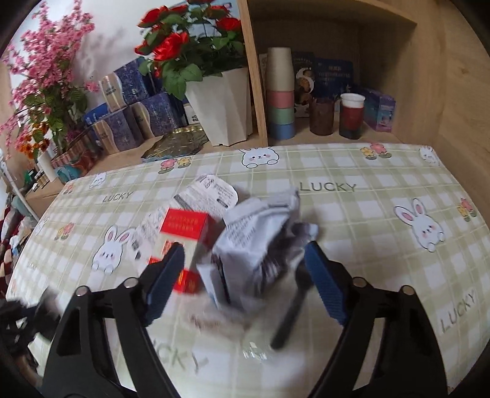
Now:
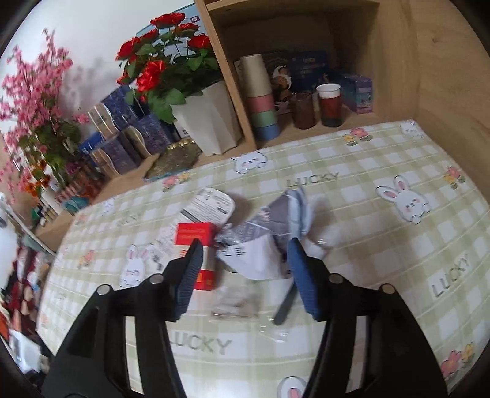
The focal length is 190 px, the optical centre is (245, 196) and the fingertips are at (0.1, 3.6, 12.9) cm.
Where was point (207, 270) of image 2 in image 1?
[190, 271]
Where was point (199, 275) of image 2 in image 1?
[181, 277]
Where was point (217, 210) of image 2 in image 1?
[216, 202]
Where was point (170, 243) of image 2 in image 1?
[155, 231]
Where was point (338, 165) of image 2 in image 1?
[355, 176]
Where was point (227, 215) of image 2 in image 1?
[226, 209]
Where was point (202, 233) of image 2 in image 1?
[194, 225]
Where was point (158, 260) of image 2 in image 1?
[138, 247]
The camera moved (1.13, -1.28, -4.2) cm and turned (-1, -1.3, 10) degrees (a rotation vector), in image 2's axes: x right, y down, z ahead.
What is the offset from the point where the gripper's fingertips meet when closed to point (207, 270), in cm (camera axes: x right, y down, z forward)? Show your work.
In image 1: (190, 271)
Lens distortion: small
Corrected for the turn = (190, 271) rotated by (1, 1.3, -10) degrees = (208, 275)
Shift in y = 275 - 270 = 5 px, too small to triangulate
Depth: about 21.2 cm
Right of the camera: about -4.6 cm
Down from the camera: about 8.9 cm
From the fingertips = (right, down, depth) - fingertips = (-4.6, 8.9, 21.2) - (0.1, 3.6, 12.9) = (-4.7, 5.3, 8.3) cm
If I closed now, would that point be between the fingertips? no
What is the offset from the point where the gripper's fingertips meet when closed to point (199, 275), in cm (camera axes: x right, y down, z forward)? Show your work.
In image 1: (181, 277)
Lens distortion: too large to triangulate
Depth: about 20.7 cm
Right of the camera: about -5.5 cm
Down from the camera: about 9.5 cm
From the fingertips = (right, down, depth) - fingertips = (-5.5, 9.5, 20.7) - (0.1, 3.6, 12.9) = (-5.6, 5.9, 7.8) cm
If I closed now, would that point be between the fingertips? no
